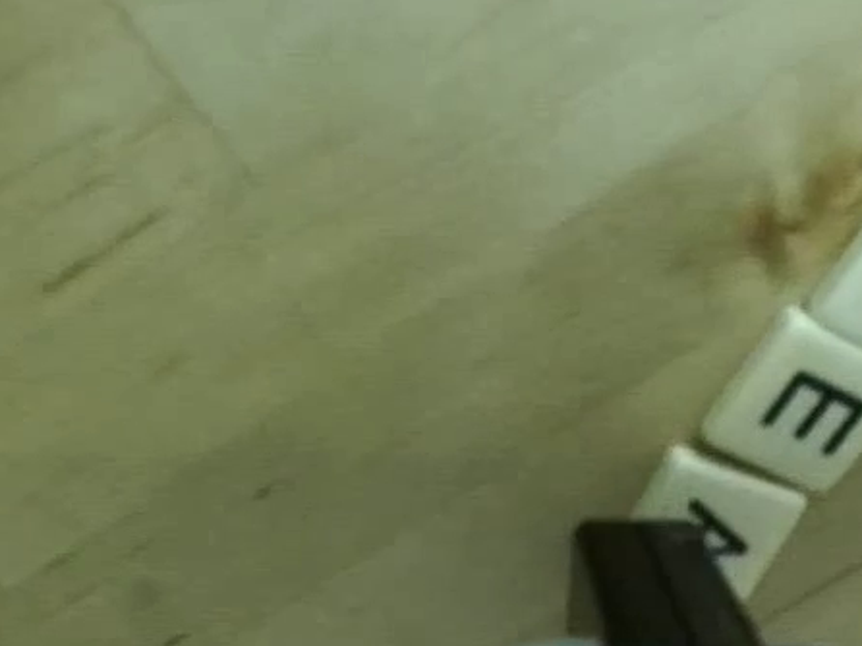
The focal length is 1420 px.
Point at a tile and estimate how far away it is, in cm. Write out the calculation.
Pixel: (804, 407)
Edge pixels: (759, 469), (853, 344)
Span in the image = sqrt((853 - 759)**2 + (469 - 344)**2) = 156 px
Real span ~ 1.9 cm
Depth = focal length * real span / span in the image = 1420 * 1.9 / 156 = 17.3 cm
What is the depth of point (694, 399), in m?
0.170
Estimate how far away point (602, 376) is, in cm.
16.6
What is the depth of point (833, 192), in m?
0.157
